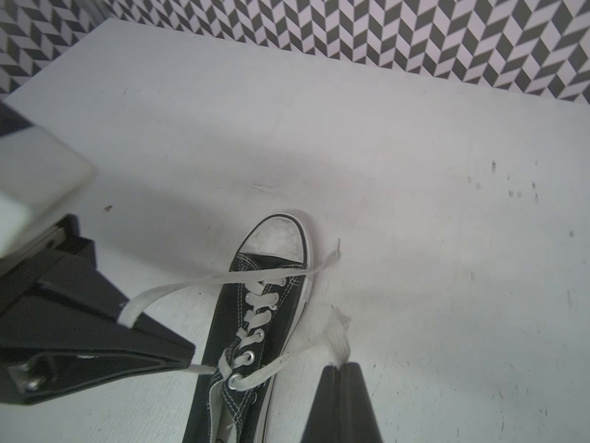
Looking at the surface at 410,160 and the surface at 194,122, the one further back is the surface at 194,122.
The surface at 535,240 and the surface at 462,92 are 25.8cm apart.
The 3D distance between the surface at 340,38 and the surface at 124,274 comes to 47.2cm.
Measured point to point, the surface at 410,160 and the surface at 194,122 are 33.4cm apart.
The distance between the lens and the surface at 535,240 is 26.2cm.
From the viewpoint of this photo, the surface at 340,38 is 43.9cm away.
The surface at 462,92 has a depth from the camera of 39.5cm.
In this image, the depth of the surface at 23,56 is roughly 52.4cm.
